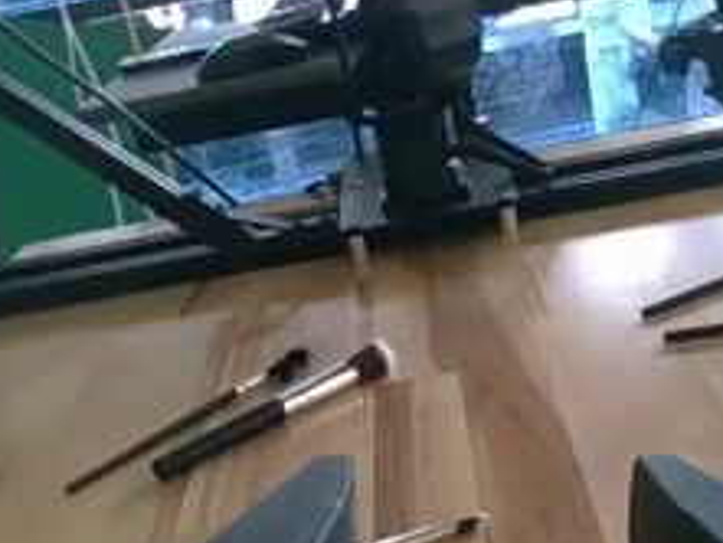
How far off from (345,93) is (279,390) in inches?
10.31

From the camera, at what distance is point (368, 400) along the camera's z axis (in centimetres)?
53.8

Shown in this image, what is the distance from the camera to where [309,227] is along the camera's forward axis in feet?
2.497

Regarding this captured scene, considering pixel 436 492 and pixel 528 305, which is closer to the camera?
pixel 436 492

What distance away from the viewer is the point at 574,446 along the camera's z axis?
0.457m

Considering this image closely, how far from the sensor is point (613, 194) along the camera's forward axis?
748 mm

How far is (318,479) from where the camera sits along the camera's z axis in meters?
0.098

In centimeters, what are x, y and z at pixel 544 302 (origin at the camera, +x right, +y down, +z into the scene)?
(10.5, 1.8, 60.5)

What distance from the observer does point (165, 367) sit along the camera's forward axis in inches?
24.69

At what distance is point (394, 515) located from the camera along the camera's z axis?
1.430ft

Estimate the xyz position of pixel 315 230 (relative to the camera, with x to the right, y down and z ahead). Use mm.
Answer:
(-31, -28, 761)

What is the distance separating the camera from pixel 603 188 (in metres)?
0.749

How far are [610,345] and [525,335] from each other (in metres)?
0.051

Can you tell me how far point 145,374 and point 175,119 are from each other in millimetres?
578

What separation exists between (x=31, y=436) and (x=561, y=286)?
30.8 centimetres

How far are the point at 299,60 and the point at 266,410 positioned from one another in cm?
72.1

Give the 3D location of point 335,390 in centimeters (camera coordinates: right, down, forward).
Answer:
(-1.3, 6.2, 55.0)

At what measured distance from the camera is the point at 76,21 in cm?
350.8

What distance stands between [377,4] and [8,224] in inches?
64.88
